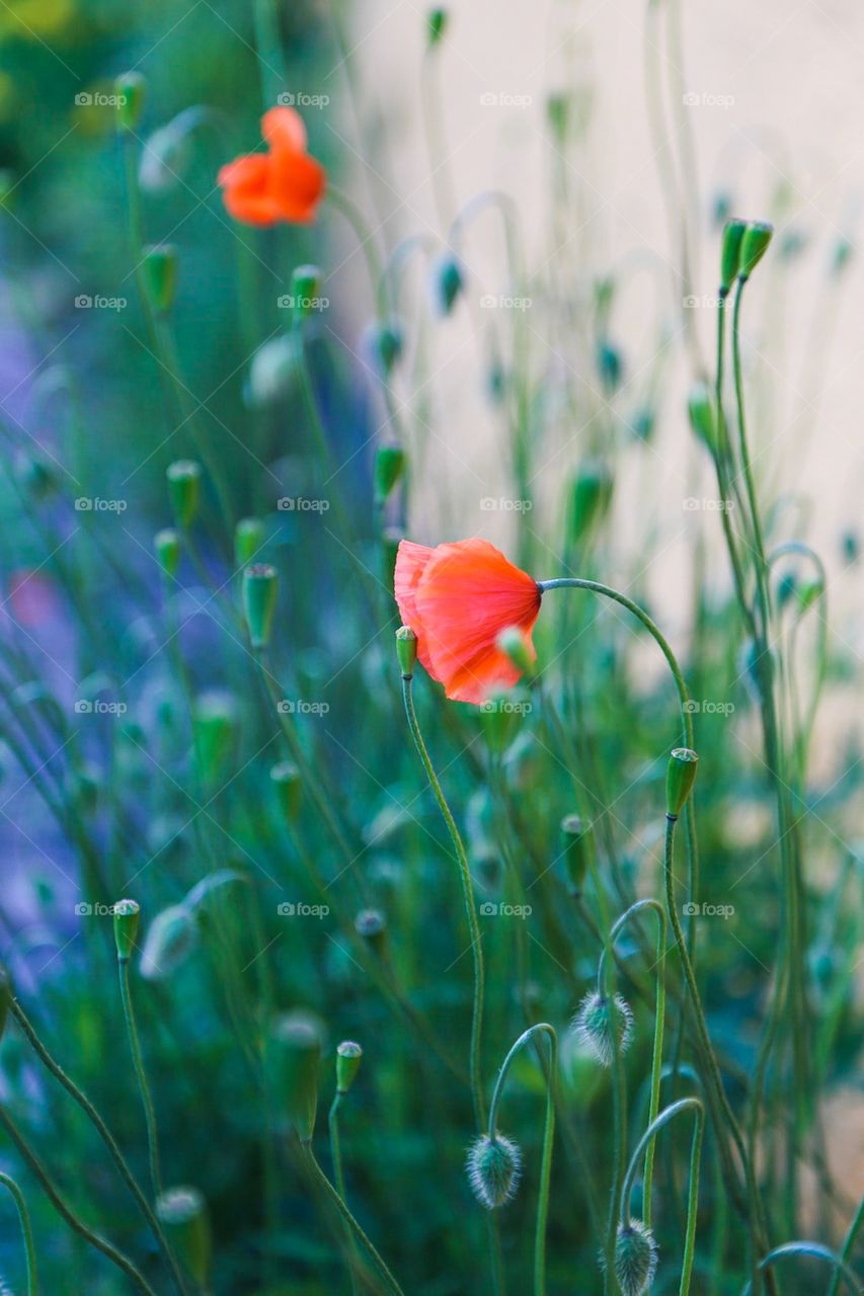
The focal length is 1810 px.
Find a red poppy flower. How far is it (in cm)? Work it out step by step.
Location: (465, 614)
Opposite edges: (439, 545), (492, 690)
Size in pixels = sqrt((492 - 439)^2 + (690 - 545)^2) = 154 px
Physical size ≈ 4.5 cm
Depth = focal length * physical size / size in pixels = 1810 * 4.5 / 154 = 52.9 cm
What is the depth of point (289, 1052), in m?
0.442
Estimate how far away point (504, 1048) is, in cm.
74.6
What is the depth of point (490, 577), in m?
0.524
